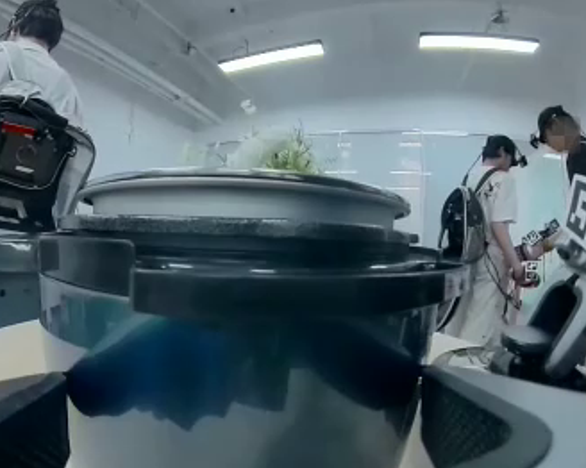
(1) How far is the point at (268, 84) from where the picture was taken?
[A] 13 feet [B] 19 feet [C] 27 feet
Solution: A
(2) Which object lies further away from the lens, the point at (117, 70) or the point at (376, 41)?
[A] the point at (117, 70) [B] the point at (376, 41)
Solution: B
(3) Is the point at (388, 143) more in the foreground than the point at (115, 84)?
[A] No [B] Yes
Solution: A
(4) In this image, is the point at (125, 83) over 4 feet away from the camera?
[A] Yes [B] No
Solution: A
(5) Please estimate how far the point at (476, 63) lies from the point at (125, 83).
[A] 7 feet [B] 16 feet
Solution: B
(6) What's the camera depth reading for the point at (476, 63)?
[A] 6 feet [B] 10 feet
Solution: B
(7) How far is the point at (388, 143) located from the point at (376, 41)?
[A] 3 feet [B] 5 feet
Solution: B
